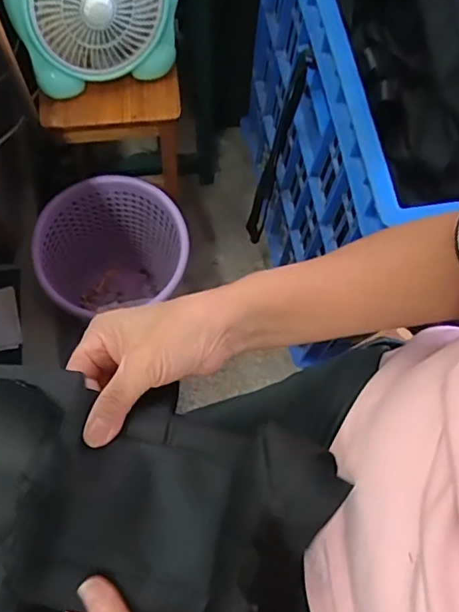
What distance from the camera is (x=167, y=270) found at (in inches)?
45.37

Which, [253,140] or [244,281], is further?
[253,140]

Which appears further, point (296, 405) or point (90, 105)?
point (90, 105)

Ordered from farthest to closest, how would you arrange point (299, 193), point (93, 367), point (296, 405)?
point (299, 193) > point (296, 405) > point (93, 367)

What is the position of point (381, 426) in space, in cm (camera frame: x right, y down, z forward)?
(10.9, 9.0, 39.1)

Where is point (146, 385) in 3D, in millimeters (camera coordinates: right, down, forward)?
(-55, 53, 334)

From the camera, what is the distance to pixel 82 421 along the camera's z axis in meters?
0.33

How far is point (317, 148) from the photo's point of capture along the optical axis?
0.85 m

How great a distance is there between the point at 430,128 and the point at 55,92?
548mm

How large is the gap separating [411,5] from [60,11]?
45.4cm

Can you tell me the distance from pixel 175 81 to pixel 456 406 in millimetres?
730

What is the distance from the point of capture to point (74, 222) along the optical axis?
101.7cm

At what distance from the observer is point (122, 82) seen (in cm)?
88.3

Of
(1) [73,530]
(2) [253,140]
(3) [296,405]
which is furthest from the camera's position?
(2) [253,140]

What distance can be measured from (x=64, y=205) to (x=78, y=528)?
2.533 feet

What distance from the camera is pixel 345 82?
0.72m

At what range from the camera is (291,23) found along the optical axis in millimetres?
919

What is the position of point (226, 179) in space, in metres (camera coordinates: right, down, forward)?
(-0.017, -0.294, 1.355)

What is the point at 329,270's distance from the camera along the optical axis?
389 mm

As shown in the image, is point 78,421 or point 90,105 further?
point 90,105

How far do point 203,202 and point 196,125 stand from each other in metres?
0.17

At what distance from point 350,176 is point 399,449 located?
454 millimetres

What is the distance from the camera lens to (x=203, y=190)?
1.30 metres
